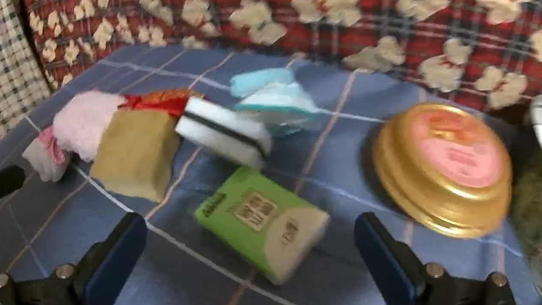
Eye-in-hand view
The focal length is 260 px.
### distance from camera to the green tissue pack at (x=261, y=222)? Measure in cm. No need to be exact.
The depth is 15cm.

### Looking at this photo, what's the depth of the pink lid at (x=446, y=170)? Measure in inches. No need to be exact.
5in from the camera.

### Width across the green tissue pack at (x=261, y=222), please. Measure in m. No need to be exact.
Best guess: 0.05m.

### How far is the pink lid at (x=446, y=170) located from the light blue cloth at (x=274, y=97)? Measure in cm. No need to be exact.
Around 12cm.

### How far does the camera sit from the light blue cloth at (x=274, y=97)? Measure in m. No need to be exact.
It's 0.16m away.

